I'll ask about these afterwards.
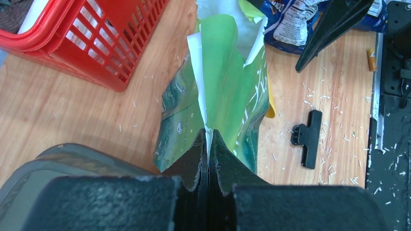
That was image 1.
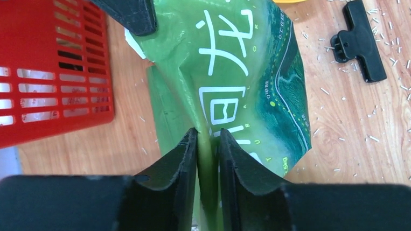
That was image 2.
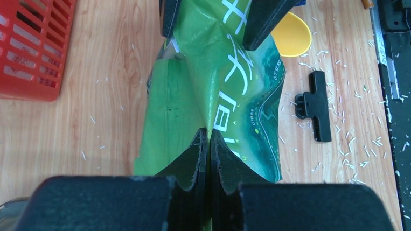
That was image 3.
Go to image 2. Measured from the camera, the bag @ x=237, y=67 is 151 mm away.
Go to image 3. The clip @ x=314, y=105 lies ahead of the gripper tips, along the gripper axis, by 121 mm.
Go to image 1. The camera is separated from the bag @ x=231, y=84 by 161 mm.
